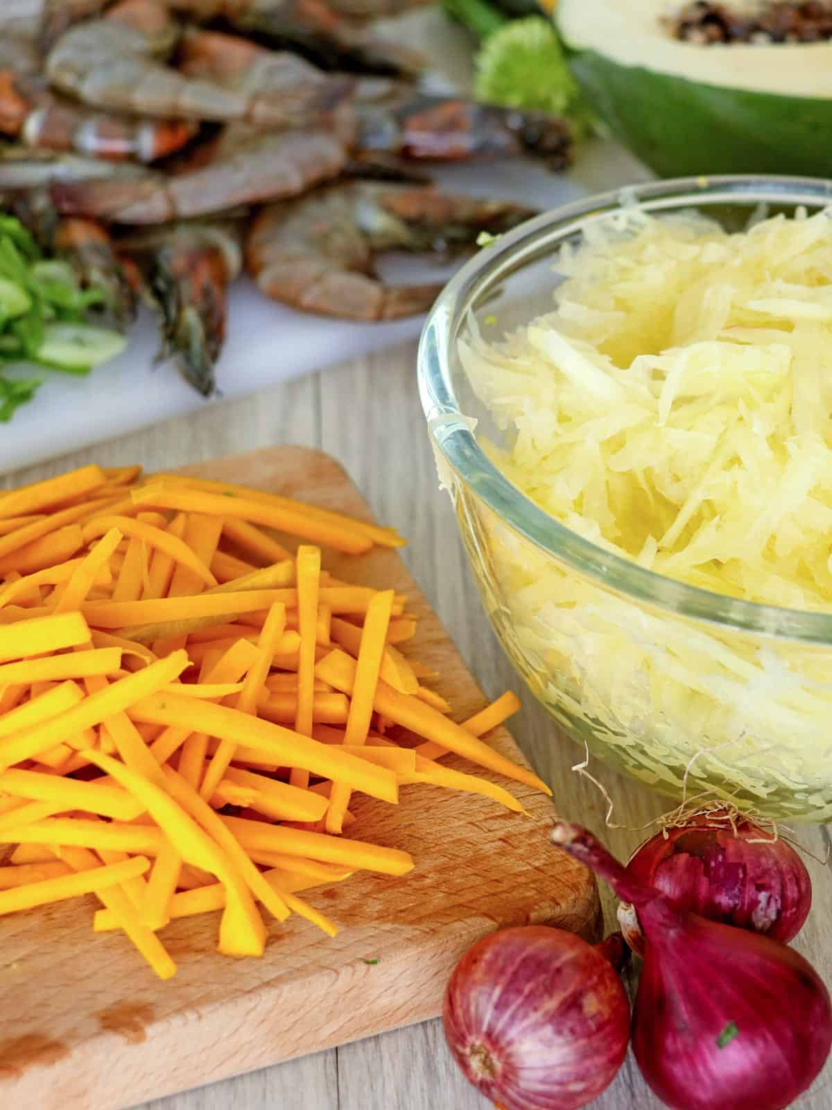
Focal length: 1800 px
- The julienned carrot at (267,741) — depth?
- 14.9 in
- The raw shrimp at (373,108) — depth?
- 22.9 in
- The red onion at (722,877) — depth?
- 14.4 in
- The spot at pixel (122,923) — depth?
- 14.5 in
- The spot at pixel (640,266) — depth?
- 16.7 in
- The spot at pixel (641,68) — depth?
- 20.3 in
